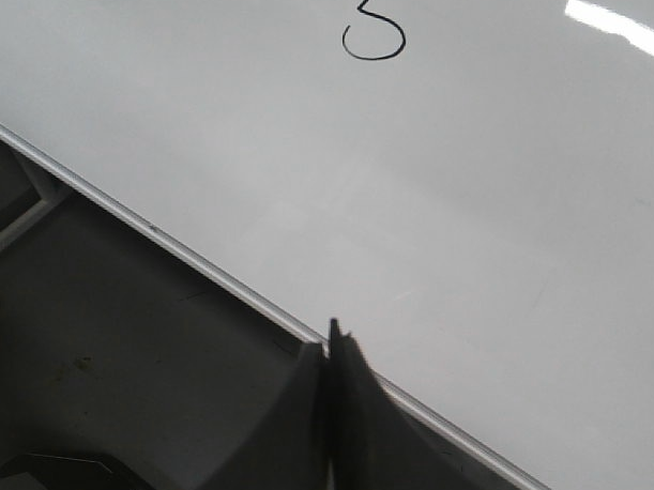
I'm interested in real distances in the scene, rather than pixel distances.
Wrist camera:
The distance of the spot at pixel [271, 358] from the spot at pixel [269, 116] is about 851mm.
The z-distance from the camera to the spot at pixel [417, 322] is 459mm.
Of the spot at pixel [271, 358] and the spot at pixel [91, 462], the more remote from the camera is the spot at pixel [271, 358].
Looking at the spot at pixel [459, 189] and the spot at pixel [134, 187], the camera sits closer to the spot at pixel [459, 189].
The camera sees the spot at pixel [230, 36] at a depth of 448mm.
